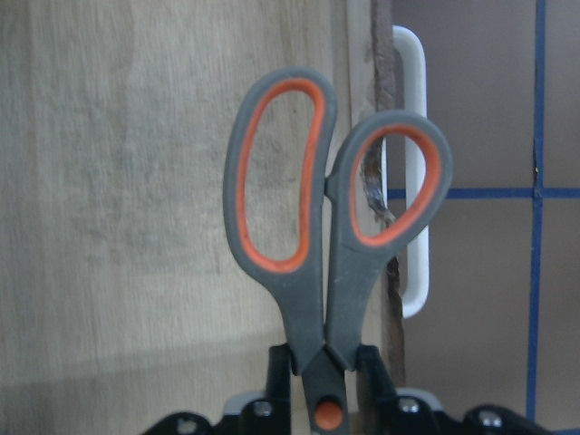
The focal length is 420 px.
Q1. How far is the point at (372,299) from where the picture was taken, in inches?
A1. around 8.6 in

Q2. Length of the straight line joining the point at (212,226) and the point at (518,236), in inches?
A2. around 11.8 in

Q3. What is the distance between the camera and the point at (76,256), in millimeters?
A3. around 233 mm

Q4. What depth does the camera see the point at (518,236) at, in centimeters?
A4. around 39.7 cm

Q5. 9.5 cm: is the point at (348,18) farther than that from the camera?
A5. yes

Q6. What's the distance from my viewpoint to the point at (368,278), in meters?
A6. around 0.148 m

